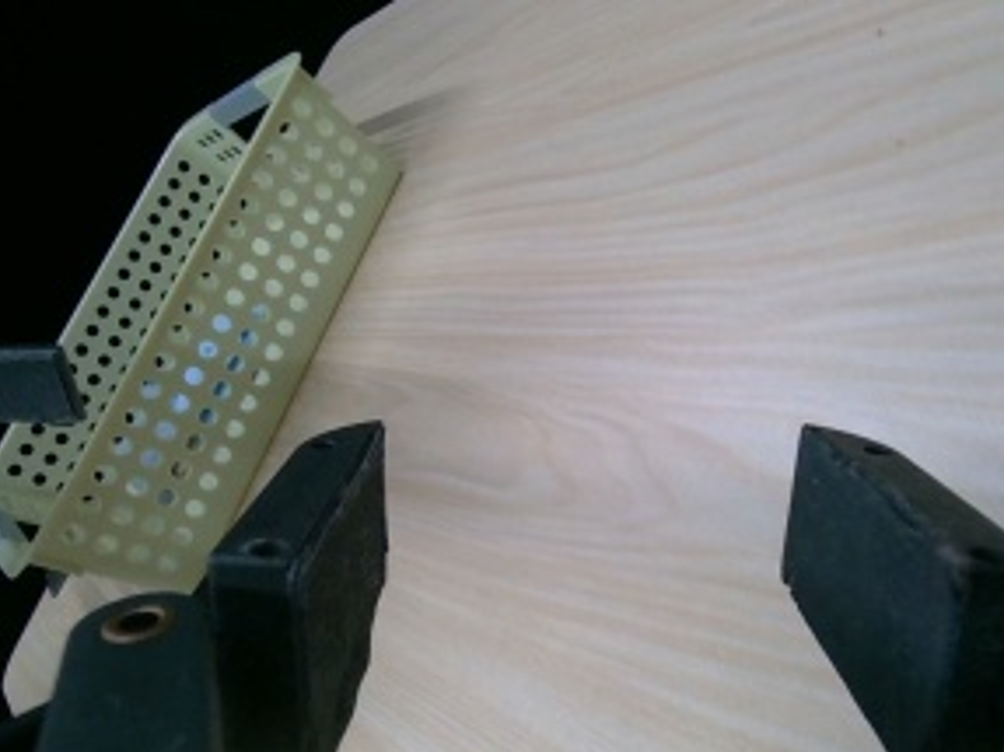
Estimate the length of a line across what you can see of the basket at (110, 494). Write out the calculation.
Actual span ≈ 27.0 cm
Edge pixels: (64, 573), (331, 105)
Apparent span = √((331 - 64)² + (573 - 105)²) = 539 px
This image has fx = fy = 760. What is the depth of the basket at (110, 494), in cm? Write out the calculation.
Depth = focal length × actual span / apparent span = 760 × 27.0 / 539 = 38.1 cm
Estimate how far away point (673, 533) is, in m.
0.209
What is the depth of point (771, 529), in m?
0.189
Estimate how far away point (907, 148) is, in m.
0.209
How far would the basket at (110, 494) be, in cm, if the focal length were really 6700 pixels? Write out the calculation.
Depth = focal length × actual span / apparent span = 6700 × 27.0 / 539 = 335.6 cm
